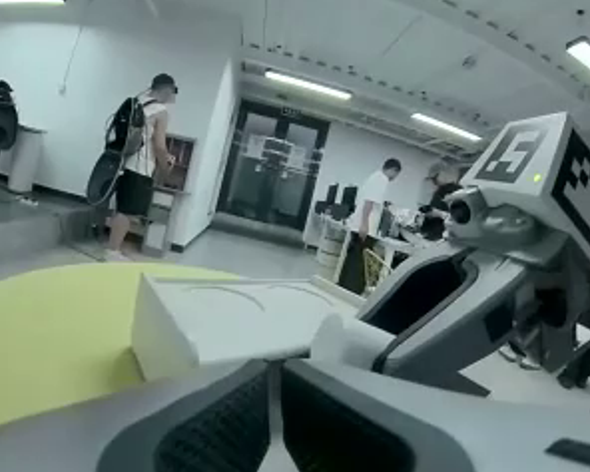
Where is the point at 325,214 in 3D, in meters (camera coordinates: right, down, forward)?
(0.494, -0.347, 4.777)

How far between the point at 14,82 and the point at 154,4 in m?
2.116

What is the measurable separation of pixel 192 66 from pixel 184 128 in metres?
0.741

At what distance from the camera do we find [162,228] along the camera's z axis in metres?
2.876

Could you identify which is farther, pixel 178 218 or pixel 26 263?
pixel 178 218

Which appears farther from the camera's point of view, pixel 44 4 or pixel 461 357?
pixel 44 4

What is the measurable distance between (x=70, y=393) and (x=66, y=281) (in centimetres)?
23.0

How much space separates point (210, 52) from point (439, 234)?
323.1cm

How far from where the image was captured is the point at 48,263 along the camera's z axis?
190.1 cm

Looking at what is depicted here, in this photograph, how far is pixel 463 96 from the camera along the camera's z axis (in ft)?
12.206

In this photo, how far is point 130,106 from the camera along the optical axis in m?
2.128

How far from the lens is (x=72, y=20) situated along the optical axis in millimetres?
2654

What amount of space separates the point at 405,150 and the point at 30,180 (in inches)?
210.55

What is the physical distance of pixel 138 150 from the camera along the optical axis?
2.253 m

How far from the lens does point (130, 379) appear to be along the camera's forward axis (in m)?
0.239

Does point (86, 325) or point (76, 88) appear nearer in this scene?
point (86, 325)

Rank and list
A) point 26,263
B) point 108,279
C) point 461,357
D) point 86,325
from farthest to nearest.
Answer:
point 26,263 > point 108,279 > point 86,325 > point 461,357

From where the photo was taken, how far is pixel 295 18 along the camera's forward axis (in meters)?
2.884

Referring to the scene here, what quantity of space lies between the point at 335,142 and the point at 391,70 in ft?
4.612

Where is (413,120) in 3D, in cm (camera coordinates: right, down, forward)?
(193.2, -183.7, 451.3)

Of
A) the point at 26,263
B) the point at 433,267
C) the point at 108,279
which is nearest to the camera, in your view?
the point at 433,267

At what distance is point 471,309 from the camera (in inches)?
5.55

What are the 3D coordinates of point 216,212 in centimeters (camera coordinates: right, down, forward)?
(-127.0, -38.2, 473.5)
